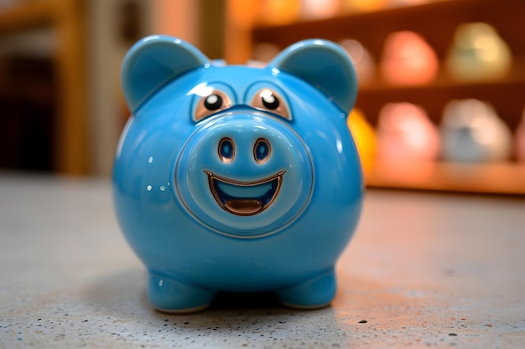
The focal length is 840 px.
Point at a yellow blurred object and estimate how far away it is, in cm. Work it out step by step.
Pixel: (478, 53)
Edge pixels: (451, 46), (511, 63)
Apparent size = √((511 − 451)² + (63 − 46)²) = 62 px
Physical size ≈ 9.2 cm
Depth = focal length × physical size / apparent size = 840 × 9.2 / 62 = 124.6 cm
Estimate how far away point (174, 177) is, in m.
0.593
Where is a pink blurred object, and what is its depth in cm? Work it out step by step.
Pixel: (406, 134)
Edge pixels: (379, 115), (438, 154)
Apparent size = √((438 − 379)² + (154 − 115)²) = 71 px
Physical size ≈ 11.1 cm
Depth = focal length × physical size / apparent size = 840 × 11.1 / 71 = 131.3 cm
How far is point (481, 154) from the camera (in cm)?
123.5
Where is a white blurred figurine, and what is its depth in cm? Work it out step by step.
Pixel: (474, 133)
Edge pixels: (443, 116), (510, 151)
Apparent size = √((510 − 443)² + (151 − 116)²) = 76 px
Physical size ≈ 11.3 cm
Depth = focal length × physical size / apparent size = 840 × 11.3 / 76 = 124.9 cm
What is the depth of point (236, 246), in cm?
59.4
